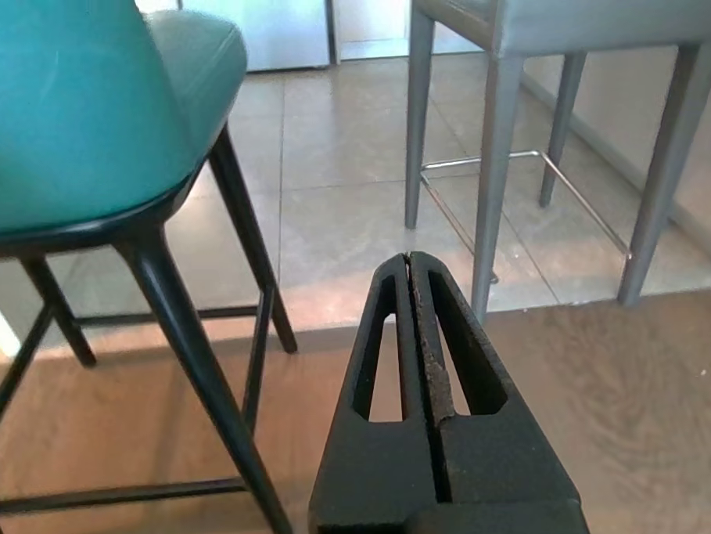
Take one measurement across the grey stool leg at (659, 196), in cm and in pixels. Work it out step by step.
Actual span ≈ 52.0 cm
Edge pixels: (630, 304), (702, 44)
Span in the image = √((702 - 630)² + (304 - 44)²) = 270 px
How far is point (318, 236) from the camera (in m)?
1.317
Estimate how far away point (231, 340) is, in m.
1.034
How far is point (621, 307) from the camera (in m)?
1.080
